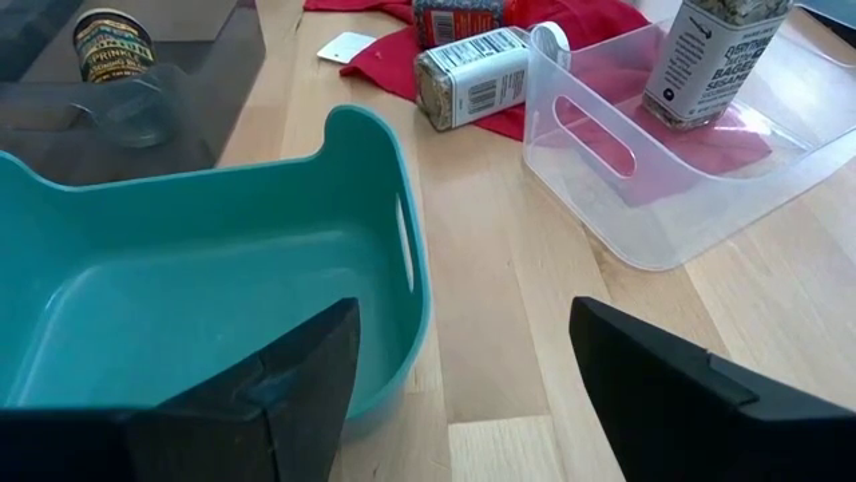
Operator: Is the statement 'the small white tag located at x=345, y=46 is to the right of the gripper, as the camera sees it' false or true? Answer in JSON.
Robot: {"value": "false"}
Operator: Which side of the small white tag located at x=345, y=46 do I put my fingers on to slide it farther from the gripper, left or right, in the camera view? Answer in JSON.
Robot: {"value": "right"}
